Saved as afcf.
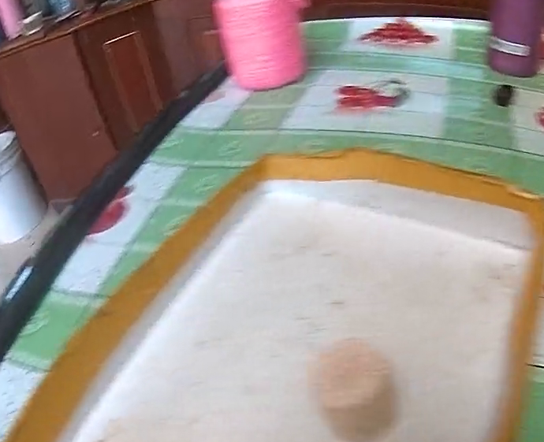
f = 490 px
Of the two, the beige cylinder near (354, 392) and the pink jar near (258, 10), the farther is the pink jar.
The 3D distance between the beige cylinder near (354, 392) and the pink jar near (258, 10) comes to 375 millimetres.
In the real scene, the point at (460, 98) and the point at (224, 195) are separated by 262 millimetres, point to point.
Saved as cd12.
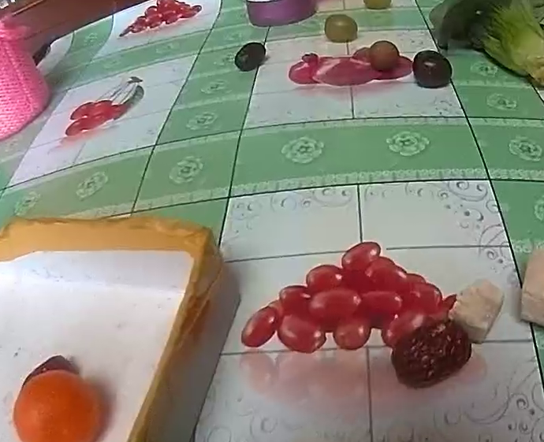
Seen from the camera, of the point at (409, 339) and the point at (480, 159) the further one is the point at (480, 159).
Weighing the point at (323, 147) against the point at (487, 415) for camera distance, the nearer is the point at (487, 415).
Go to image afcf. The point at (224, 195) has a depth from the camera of 294 millimetres.
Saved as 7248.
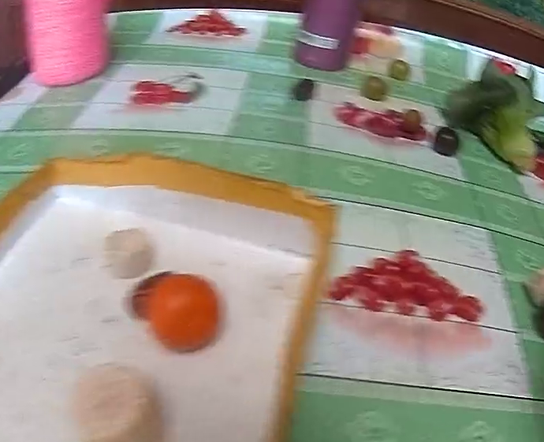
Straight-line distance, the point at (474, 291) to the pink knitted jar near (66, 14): 408 millimetres.
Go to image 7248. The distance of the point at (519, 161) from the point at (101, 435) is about 398 millimetres.
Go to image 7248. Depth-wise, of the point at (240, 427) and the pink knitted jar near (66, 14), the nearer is the point at (240, 427).
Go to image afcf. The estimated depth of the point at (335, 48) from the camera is 571 millimetres.
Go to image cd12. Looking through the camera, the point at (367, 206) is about 233 millimetres away.
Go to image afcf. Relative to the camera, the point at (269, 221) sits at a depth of 314 millimetres.
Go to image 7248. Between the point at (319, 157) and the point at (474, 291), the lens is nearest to the point at (474, 291).
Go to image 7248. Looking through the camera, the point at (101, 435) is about 159 millimetres away.
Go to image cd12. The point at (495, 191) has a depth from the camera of 227 millimetres.
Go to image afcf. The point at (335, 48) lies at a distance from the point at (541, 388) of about 481 millimetres.
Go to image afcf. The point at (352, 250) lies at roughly 280 millimetres from the camera.
